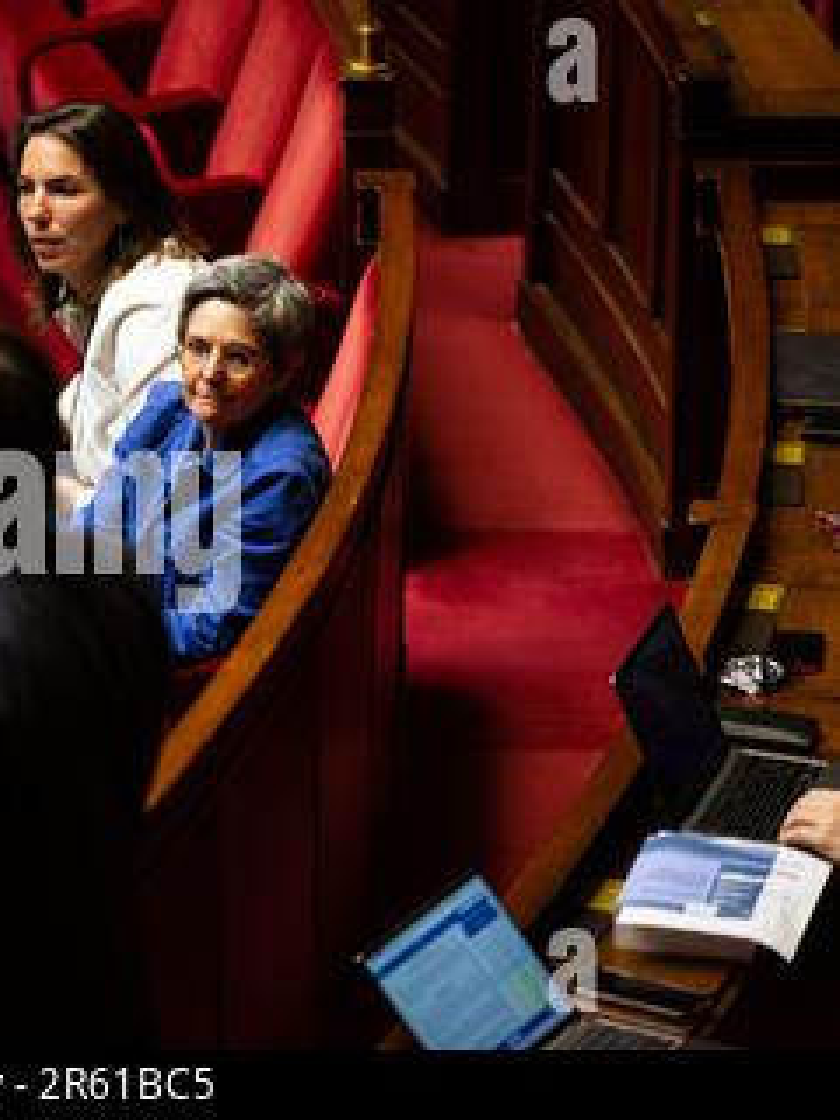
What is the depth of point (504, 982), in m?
11.853
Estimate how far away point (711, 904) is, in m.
12.049
